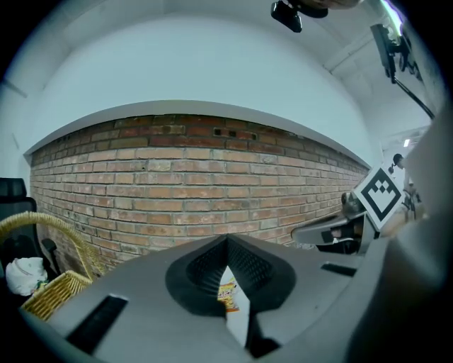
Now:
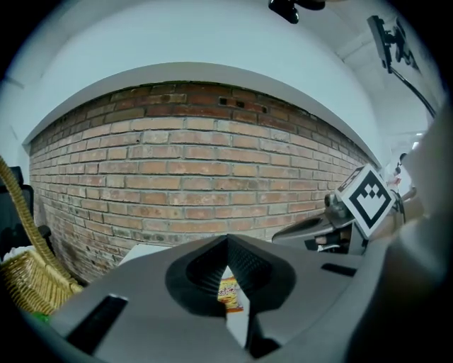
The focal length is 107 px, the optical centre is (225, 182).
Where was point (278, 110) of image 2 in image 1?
[266, 136]
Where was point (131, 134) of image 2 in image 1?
[136, 161]
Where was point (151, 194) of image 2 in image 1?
[157, 215]
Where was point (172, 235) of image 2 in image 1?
hidden
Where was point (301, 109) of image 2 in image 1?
[288, 132]
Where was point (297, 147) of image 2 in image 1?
[285, 167]
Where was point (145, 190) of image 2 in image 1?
[151, 212]
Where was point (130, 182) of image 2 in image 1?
[138, 205]
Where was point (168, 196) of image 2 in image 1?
[172, 217]
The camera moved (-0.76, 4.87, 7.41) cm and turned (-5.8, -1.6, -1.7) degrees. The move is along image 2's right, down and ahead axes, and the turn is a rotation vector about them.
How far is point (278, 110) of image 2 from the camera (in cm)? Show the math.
Same point in image 1: (266, 136)
Lens distortion: too large to triangulate
Depth by eye ≈ 44.4 cm
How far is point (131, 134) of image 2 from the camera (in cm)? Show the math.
Same point in image 1: (136, 161)
Lens distortion: too large to triangulate
Depth by eye ≈ 33.2 cm
